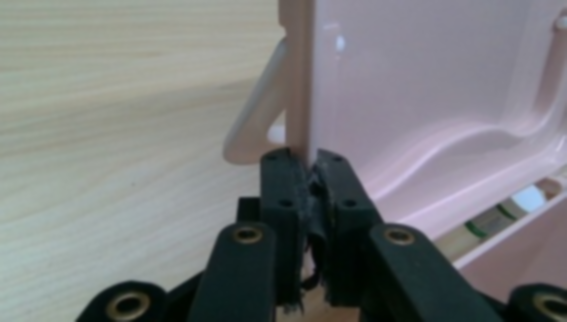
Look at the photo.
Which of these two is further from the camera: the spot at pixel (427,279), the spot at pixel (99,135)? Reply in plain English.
Probably the spot at pixel (99,135).
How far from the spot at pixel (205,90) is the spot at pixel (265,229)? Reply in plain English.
They're about 11.1 in apart.
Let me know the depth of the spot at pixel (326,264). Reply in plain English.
Somewhere near 3.4 in.
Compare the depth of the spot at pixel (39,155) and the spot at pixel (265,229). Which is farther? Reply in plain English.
Probably the spot at pixel (39,155).
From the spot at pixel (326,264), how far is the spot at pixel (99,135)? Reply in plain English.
Looks like 9.5 in.
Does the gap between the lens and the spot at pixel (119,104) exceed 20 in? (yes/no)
no
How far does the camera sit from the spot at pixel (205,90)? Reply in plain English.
Around 13.3 in.
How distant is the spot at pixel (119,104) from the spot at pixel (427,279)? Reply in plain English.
I'd say 11.4 in.
